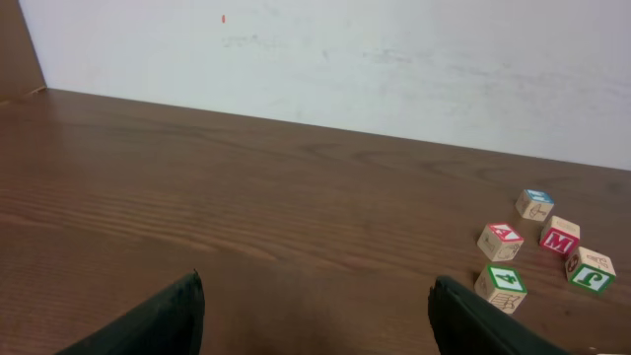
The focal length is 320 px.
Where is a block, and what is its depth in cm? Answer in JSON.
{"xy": [500, 287], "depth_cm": 28.3}
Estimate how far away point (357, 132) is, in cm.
61.7
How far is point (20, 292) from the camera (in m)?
0.260
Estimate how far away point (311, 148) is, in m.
0.537
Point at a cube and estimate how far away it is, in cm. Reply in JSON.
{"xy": [500, 241], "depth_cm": 34.1}
